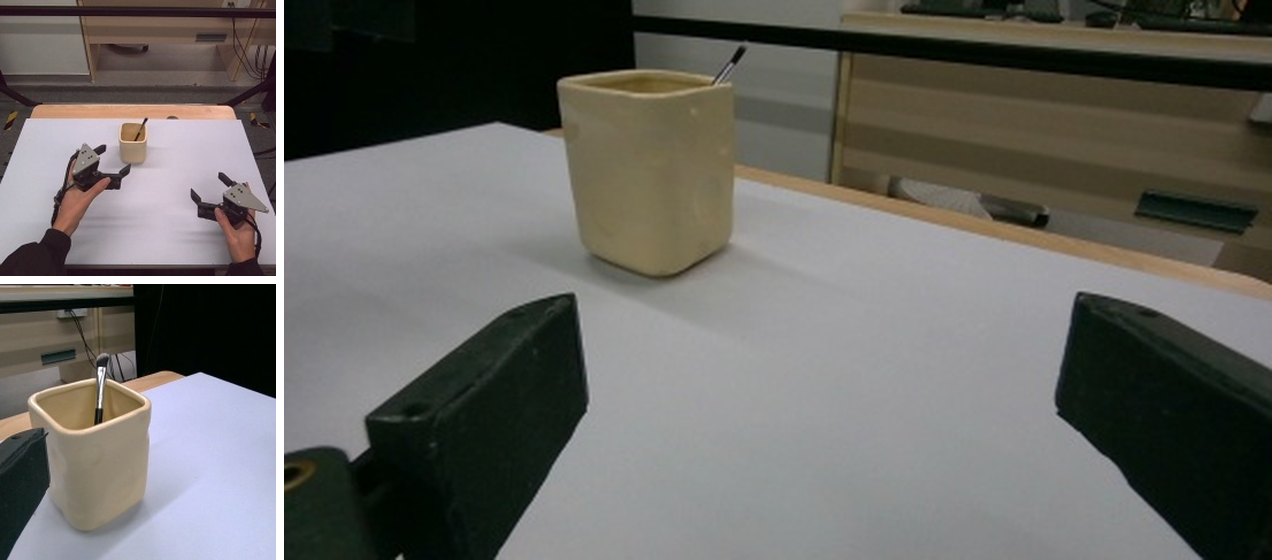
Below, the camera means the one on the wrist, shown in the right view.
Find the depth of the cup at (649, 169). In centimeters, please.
27.1 cm.

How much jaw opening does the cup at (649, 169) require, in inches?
3.9 in.

